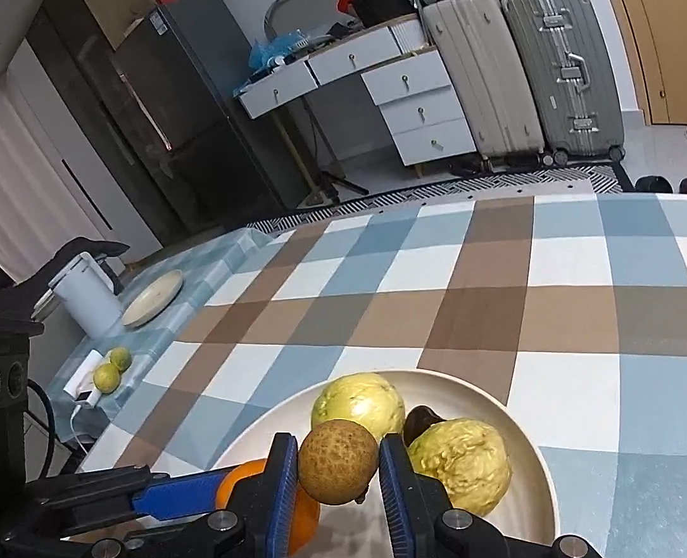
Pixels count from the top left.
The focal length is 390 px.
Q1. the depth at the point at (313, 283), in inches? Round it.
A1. 14

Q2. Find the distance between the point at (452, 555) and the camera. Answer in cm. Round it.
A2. 6

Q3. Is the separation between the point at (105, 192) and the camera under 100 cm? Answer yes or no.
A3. no

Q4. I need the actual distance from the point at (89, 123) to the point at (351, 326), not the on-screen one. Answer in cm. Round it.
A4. 272

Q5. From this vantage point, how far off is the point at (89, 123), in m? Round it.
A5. 2.07

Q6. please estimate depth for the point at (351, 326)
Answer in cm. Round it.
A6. 27

